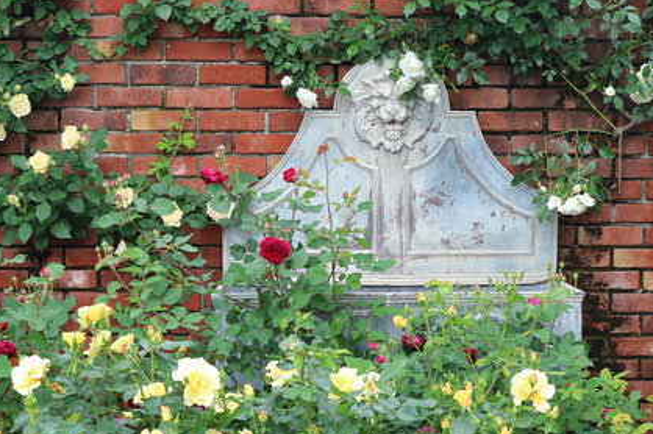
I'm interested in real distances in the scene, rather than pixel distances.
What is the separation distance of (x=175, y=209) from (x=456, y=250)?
880 mm

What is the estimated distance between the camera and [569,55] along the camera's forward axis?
106 inches

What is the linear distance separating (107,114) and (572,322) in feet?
5.17

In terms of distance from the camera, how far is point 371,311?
256cm

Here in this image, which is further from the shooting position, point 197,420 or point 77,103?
point 77,103

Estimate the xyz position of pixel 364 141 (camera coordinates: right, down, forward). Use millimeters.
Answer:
(119, -235, 2747)

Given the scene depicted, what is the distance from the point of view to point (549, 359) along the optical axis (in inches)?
82.5

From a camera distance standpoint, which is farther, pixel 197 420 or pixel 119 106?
pixel 119 106

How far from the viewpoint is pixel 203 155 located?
2.74m

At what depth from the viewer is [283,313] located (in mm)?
2274

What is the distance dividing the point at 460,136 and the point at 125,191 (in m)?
1.04

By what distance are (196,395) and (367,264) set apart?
111 cm

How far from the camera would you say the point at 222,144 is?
2.74 metres

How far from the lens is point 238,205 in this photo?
8.61 ft

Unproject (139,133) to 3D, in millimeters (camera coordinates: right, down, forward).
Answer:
(-581, -258, 2730)

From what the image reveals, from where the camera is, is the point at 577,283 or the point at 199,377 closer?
the point at 199,377

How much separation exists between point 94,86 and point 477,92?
3.92 feet

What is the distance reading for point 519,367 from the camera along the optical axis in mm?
1848

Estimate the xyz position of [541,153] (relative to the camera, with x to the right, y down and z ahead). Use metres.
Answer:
(0.66, -0.19, 2.72)

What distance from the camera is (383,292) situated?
2649 mm

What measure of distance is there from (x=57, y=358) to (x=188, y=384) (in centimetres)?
34
